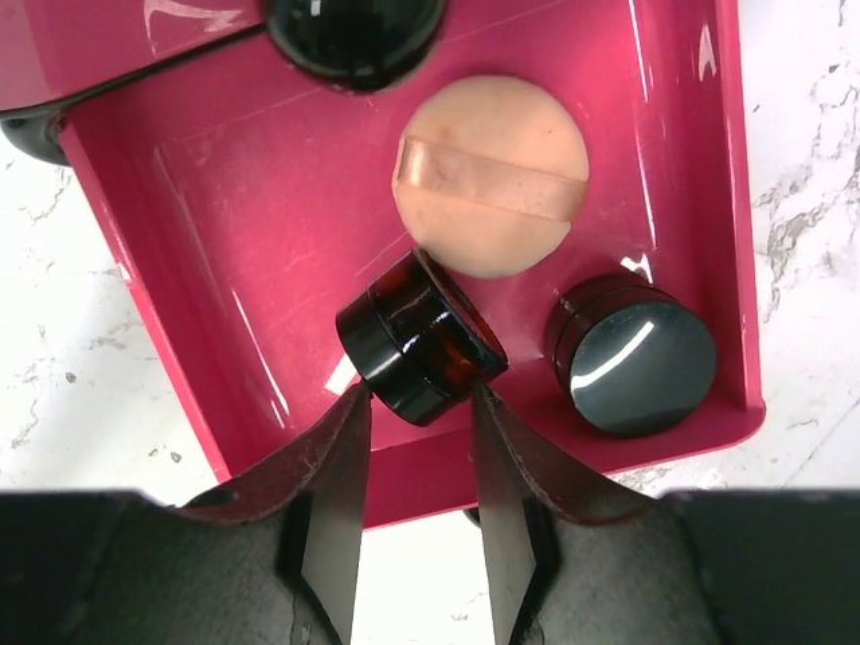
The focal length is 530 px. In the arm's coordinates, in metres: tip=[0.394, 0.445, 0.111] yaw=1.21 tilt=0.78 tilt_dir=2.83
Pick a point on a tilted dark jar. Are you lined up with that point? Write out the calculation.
Tilted dark jar: at (421, 336)
Where the gripper would land, going straight down: (420, 397)
Offset right in the picture: about 0.001 m
Offset up in the picture: about 0.018 m
Picture right, in the arm's axes = (cos(yaw), sin(yaw)) = (cos(1.21), sin(1.21)) = (0.353, 0.936)
Picture up, in the arm's axes = (-sin(yaw), cos(yaw)) = (-0.936, 0.353)
Move = offset right * picture right + offset up * picture up = 0.001 * (0.353, 0.936) + 0.018 * (-0.936, 0.353) = (-0.016, 0.007) m
Goal = tip + move = (0.394, 0.445) + (-0.016, 0.007) = (0.378, 0.452) m
Length of the move = sqrt((-0.016)^2 + 0.007^2) = 0.017 m
Lined up (within 0.02 m)? 0.017 < 0.02, so yes
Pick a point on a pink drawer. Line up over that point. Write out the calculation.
Pink drawer: at (175, 202)
Where the gripper would land, going straight down: (420, 397)
Offset right in the picture: about -0.075 m
Offset up in the picture: about 0.058 m
Picture right, in the arm's axes = (cos(yaw), sin(yaw)) = (cos(1.21), sin(1.21)) = (0.353, 0.936)
Picture up, in the arm's axes = (-sin(yaw), cos(yaw)) = (-0.936, 0.353)
Move = offset right * picture right + offset up * picture up = -0.075 * (0.353, 0.936) + 0.058 * (-0.936, 0.353) = (-0.081, -0.050) m
Goal = tip + move = (0.394, 0.445) + (-0.081, -0.050) = (0.313, 0.395) m
Length of the move = sqrt((-0.081)^2 + (-0.050)^2) = 0.095 m
Already lined up (within 0.02 m)? 0.095 >= 0.02, so no
